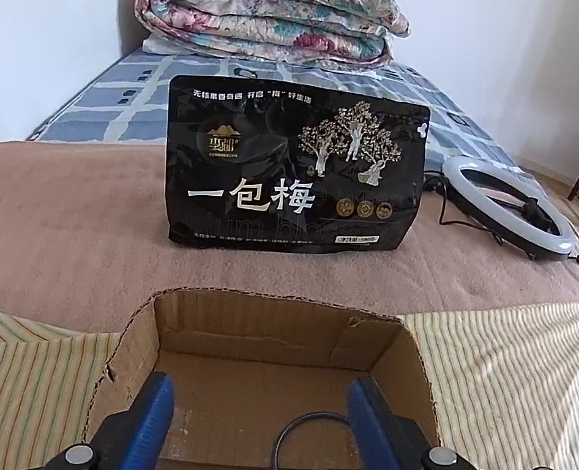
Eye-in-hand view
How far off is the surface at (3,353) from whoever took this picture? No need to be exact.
~8 inches.
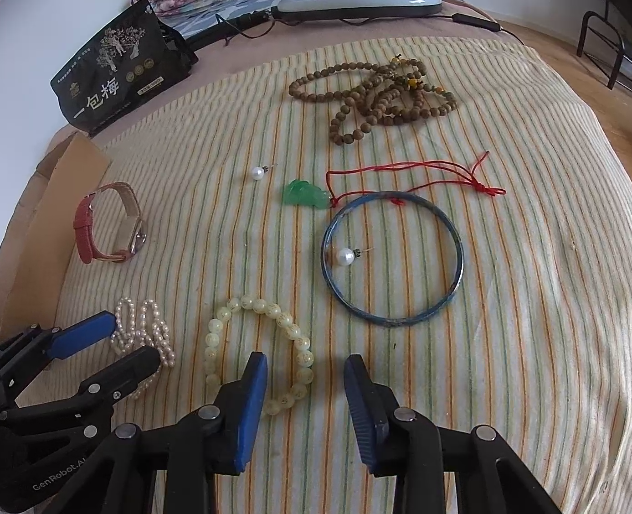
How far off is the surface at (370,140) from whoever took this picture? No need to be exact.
~6 inches.
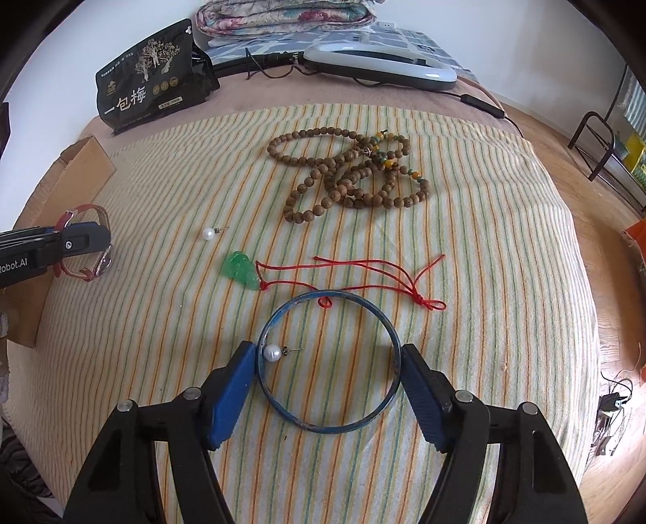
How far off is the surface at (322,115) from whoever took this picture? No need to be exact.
~8 inches.
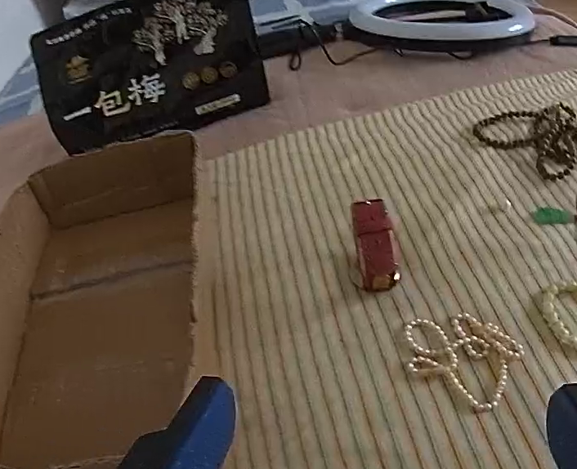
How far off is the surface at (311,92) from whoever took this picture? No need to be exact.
~21 inches.
